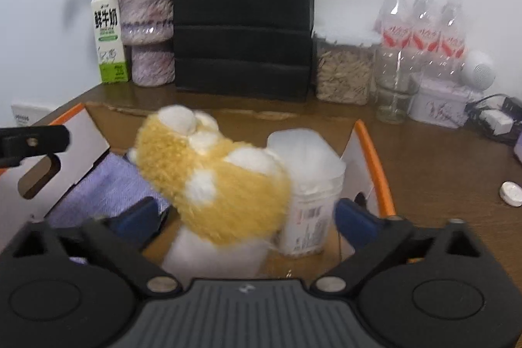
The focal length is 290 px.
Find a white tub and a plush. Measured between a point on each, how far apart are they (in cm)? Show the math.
White tub: at (309, 182), depth: about 18.9 cm
Plush: at (214, 182), depth: about 11.8 cm
Difference across the image: about 5.7 cm
Depth difference = 18.9 - 11.8 = 7.1 cm
Straight-line distance = sqrt(difference across the image^2 + depth difference^2) = sqrt(5.7^2 + 7.1^2) = 9.1 cm
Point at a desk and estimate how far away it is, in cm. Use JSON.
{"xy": [440, 163], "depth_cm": 32.9}
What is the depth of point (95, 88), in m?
0.608
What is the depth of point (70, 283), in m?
0.049
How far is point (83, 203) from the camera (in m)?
0.229
